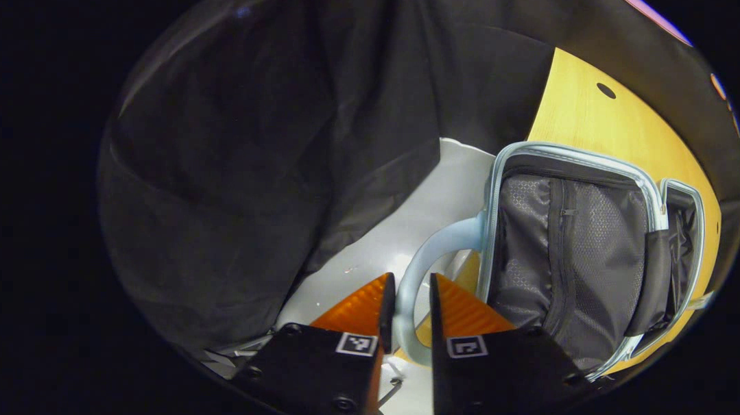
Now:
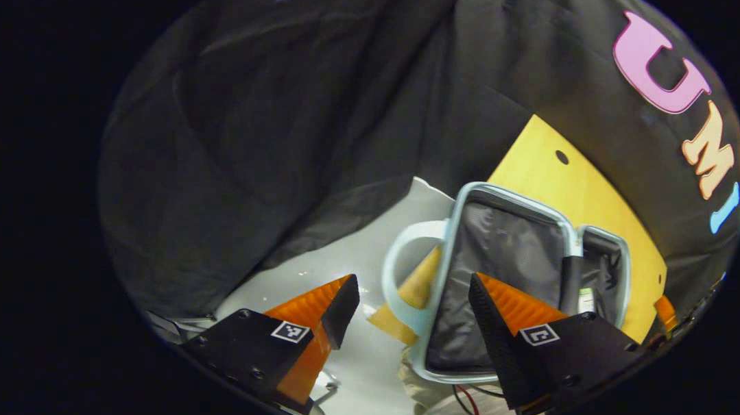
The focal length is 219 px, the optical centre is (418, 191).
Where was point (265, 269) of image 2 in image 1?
[310, 273]
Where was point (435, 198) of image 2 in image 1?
[472, 158]
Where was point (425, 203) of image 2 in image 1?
[462, 165]
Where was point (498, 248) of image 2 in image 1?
[563, 240]
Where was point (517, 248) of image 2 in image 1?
[588, 231]
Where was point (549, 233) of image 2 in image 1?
[627, 200]
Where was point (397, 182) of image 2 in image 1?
[423, 151]
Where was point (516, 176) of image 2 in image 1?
[564, 120]
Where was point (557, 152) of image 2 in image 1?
[599, 85]
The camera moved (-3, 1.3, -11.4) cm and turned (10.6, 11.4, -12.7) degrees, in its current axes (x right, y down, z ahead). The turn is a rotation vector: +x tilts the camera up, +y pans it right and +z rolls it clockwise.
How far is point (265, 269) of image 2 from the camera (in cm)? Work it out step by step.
In image 1: (310, 273)
Lens distortion: too large to triangulate
Depth by eye ≈ 73.5 cm
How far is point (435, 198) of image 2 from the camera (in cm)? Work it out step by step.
In image 1: (472, 158)
Lens distortion: small
Corrected for the turn = (472, 158) rotated by (-10.6, -11.4, 12.7) degrees = (429, 206)
Shift in y = 206 - 198 = 8 px, too small to triangulate
Depth by eye ≈ 117.4 cm
